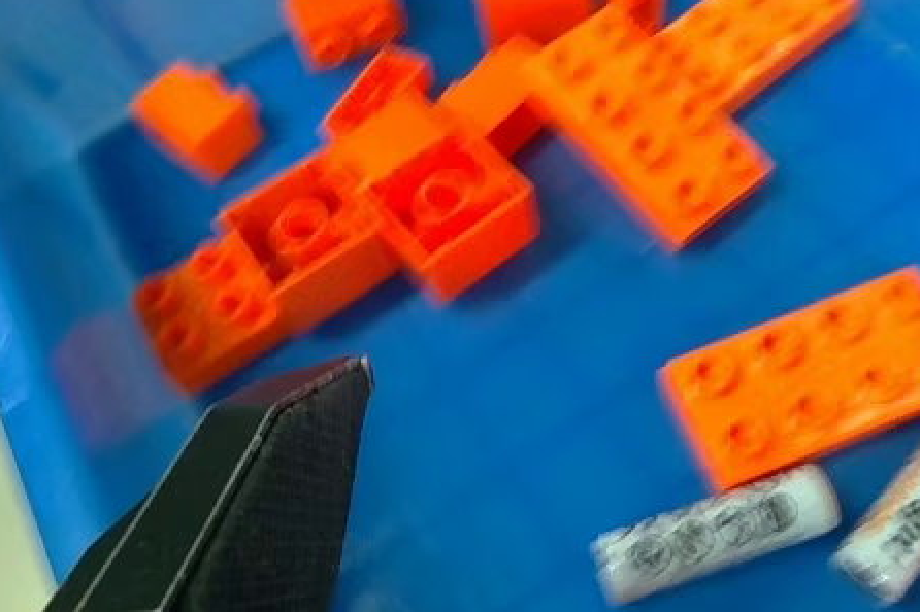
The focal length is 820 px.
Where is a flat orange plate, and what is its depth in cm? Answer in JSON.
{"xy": [819, 371], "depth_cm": 17.0}
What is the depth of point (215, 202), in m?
0.219
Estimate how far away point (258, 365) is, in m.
0.191
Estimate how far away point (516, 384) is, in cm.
18.2
